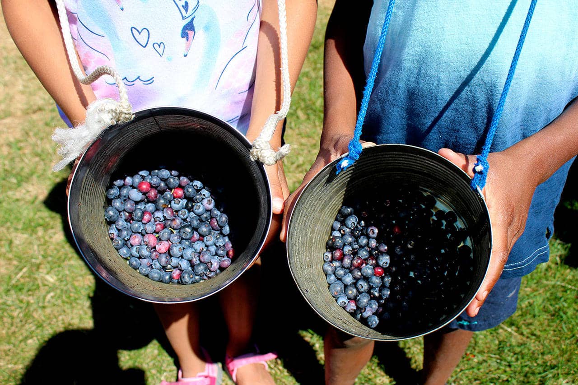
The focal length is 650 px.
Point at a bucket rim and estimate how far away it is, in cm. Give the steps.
Pixel: (392, 145)
Endpoints: (292, 277), (484, 197)
Apparent size = √((484 − 292)² + (277 − 197)²) = 208 px
Physical size ≈ 15.6 cm
Depth = focal length × physical size ÷ apparent size = 650 × 15.6 ÷ 208 = 48.8 cm
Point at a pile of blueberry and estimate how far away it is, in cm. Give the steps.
Pixel: (398, 261)
Endpoints: (323, 255), (472, 265)
Apparent size = √((472 − 323)² + (265 − 255)²) = 149 px
Physical size ≈ 13.0 cm
Depth = focal length × physical size ÷ apparent size = 650 × 13.0 ÷ 149 = 56.7 cm
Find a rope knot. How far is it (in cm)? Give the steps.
Pixel: (268, 152)
Endpoints: (251, 150), (288, 153)
Apparent size = √((288 − 251)² + (153 − 150)²) = 37 px
Physical size ≈ 2.9 cm
Depth = focal length × physical size ÷ apparent size = 650 × 2.9 ÷ 37 = 50.9 cm
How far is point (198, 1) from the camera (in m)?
0.562
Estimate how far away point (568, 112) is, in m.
0.535
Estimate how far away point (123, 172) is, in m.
0.591
